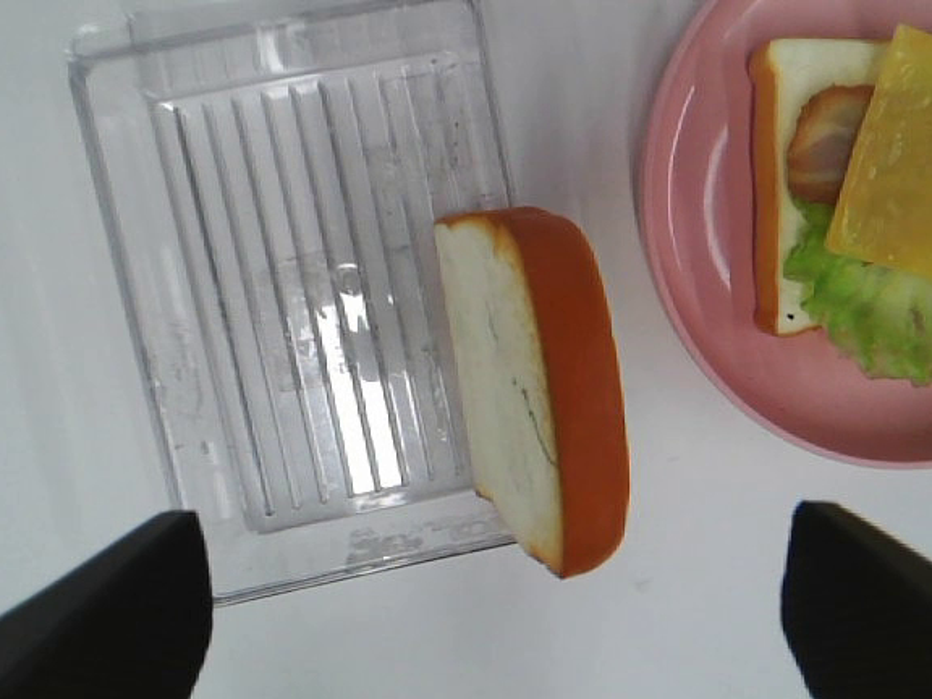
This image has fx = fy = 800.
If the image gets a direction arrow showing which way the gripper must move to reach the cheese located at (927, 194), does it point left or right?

right

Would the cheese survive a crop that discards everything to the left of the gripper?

yes

